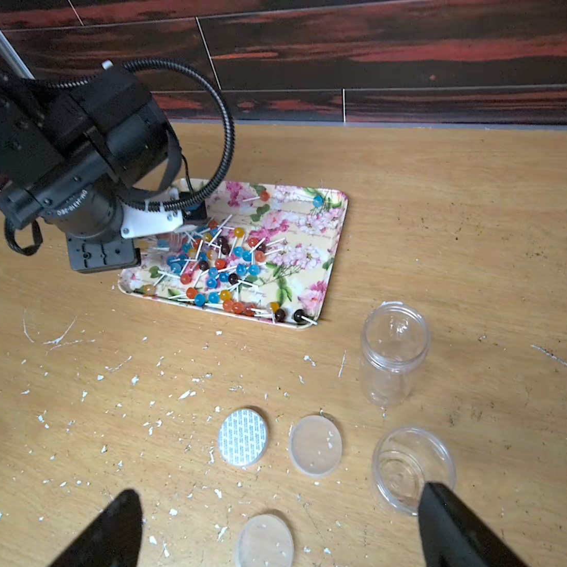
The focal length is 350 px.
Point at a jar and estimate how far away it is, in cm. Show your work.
Location: (393, 332)
Endpoints: (361, 342), (419, 366)
Apparent size = √((419 - 361)² + (366 - 342)²) = 63 px
Physical size ≈ 4.8 cm
Depth = focal length × physical size / apparent size = 350 × 4.8 / 63 = 26.7 cm
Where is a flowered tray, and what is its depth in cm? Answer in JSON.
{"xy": [290, 216], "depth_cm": 50.4}
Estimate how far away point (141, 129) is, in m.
0.28
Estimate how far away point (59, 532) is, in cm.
36.9
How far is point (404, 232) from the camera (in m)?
0.46
